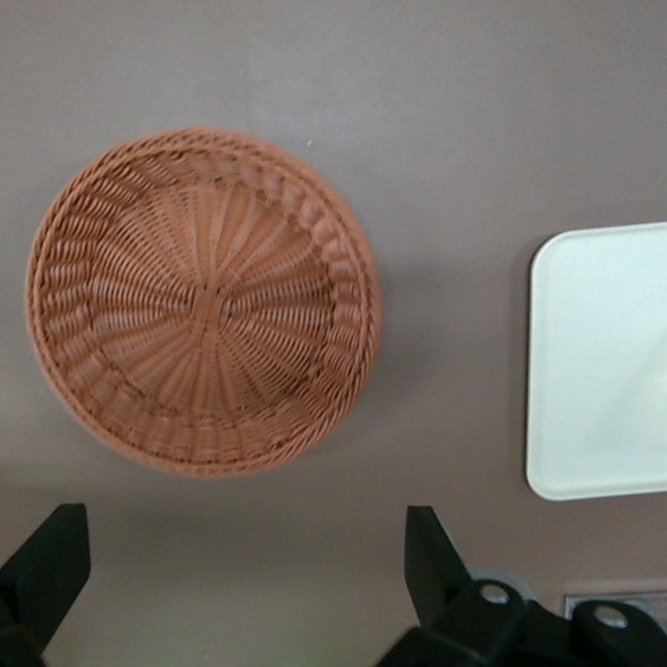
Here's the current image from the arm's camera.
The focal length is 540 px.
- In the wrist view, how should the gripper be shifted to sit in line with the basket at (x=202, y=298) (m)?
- 0.065 meters left, then 0.037 meters up.
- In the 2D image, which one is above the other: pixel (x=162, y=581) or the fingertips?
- The fingertips.
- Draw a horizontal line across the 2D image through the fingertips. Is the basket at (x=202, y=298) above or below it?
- Above.
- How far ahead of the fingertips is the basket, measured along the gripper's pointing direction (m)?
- 0.325 meters.
